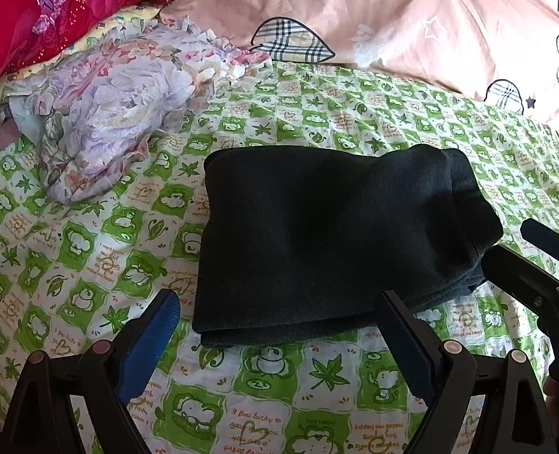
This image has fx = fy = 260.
the surface at (x=364, y=162) / the surface at (x=108, y=39) distance: 491 millimeters.
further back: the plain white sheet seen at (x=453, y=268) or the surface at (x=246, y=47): Not in frame.
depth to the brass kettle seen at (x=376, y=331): No brass kettle visible.
